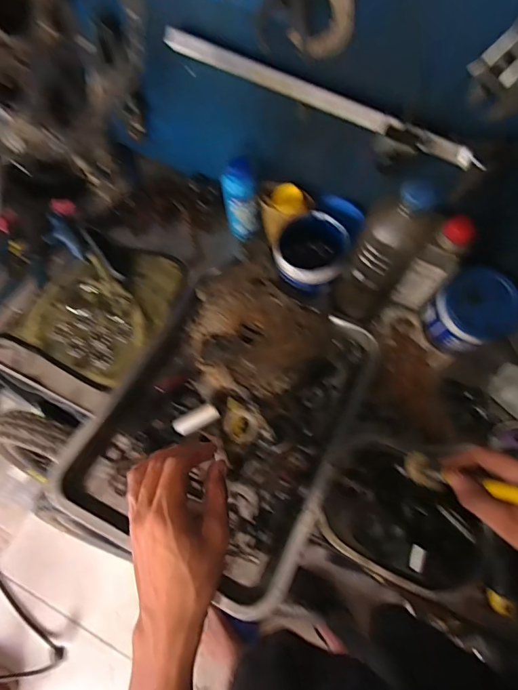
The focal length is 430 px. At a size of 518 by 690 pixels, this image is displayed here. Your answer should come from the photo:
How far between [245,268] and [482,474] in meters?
0.396

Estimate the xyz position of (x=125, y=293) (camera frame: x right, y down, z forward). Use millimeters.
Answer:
(-207, -80, 669)

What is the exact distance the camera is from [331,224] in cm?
63.1

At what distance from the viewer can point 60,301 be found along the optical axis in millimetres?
661

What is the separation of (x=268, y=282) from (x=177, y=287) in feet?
0.505

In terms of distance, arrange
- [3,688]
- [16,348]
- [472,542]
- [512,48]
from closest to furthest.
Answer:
[512,48] < [472,542] < [16,348] < [3,688]

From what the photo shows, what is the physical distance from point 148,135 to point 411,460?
626 mm

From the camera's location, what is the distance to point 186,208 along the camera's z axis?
2.396ft

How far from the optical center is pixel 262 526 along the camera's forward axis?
0.525 m

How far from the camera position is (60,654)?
117.8 cm

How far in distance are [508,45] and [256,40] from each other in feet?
0.814

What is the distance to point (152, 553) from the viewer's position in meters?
0.335

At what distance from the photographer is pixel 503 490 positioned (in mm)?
393

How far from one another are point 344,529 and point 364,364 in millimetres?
218

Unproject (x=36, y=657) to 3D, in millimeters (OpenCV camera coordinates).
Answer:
(-598, 843, 1164)

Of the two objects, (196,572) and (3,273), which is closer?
(196,572)

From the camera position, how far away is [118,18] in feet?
1.114

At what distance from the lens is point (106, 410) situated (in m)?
0.550

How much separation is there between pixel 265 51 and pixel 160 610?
0.551 meters

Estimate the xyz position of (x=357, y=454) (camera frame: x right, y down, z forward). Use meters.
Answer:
(0.129, 0.143, 0.565)

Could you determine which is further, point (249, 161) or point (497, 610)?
point (249, 161)

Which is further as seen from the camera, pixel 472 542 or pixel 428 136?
pixel 472 542

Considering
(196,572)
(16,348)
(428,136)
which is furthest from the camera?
(16,348)
